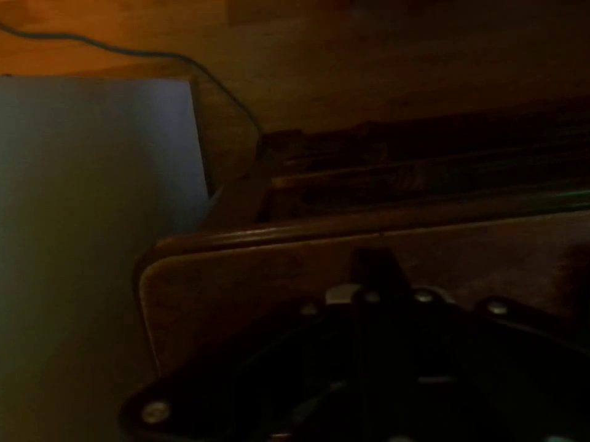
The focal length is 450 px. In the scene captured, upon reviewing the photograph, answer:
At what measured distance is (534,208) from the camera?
11.58 inches

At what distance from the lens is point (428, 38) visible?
1.045 meters

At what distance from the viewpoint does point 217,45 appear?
105.2 centimetres

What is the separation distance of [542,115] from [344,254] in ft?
2.323

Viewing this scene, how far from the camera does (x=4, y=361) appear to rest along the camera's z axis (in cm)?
39.1

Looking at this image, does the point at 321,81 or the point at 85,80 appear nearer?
the point at 85,80

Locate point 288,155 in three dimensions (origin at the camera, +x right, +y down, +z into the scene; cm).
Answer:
(-1.2, -11.6, 79.3)

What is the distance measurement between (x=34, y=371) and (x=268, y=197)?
278 mm

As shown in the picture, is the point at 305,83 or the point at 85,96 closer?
the point at 85,96

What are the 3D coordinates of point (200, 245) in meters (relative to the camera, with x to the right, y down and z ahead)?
(-0.064, 0.017, 0.307)

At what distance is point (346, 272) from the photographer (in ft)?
0.994

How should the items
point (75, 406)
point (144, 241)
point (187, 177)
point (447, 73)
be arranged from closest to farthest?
point (75, 406) < point (144, 241) < point (187, 177) < point (447, 73)

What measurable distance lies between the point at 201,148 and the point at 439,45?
61.6 cm

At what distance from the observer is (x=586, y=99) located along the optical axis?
40.46 inches

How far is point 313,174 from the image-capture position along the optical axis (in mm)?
512

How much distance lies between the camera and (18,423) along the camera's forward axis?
402mm

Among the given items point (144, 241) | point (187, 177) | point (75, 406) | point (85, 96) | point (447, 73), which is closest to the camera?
point (75, 406)

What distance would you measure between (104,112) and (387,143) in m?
0.413

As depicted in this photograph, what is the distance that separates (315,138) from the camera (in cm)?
97.9

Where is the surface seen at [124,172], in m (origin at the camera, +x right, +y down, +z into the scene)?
(-0.254, -0.072, 0.672)

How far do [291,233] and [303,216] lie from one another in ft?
0.216

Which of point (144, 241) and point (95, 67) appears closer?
point (144, 241)
